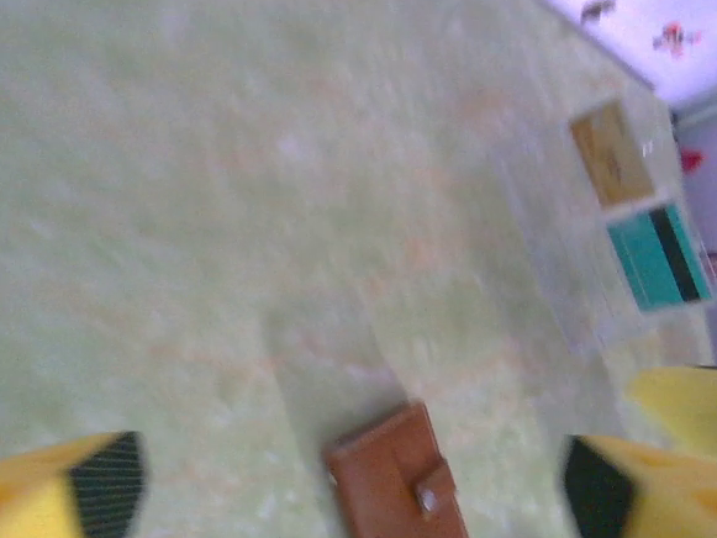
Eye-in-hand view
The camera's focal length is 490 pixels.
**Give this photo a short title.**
Brown Wallet and Two Cards

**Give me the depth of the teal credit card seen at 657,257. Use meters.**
Roughly 0.423 m from the viewpoint.

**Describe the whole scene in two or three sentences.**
A blurry view looks down on a pale green, marbled surface with a brown, leather-like wallet or case near the bottom. On the right, a tan card and a teal card with a black stripe rest on a clear, transparent holder or sheet. Yellow and black gripper fingertips show at the lower edges, and part of a white object with small colored figures is in the top right corner.

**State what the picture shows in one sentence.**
A gripper's yellow and black fingertips frame a marbled tabletop holding a brown snap-closed case and a clear holder with a tan card and a teal card.

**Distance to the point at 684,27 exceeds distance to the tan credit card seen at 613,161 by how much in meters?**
Just about 0.224 m.

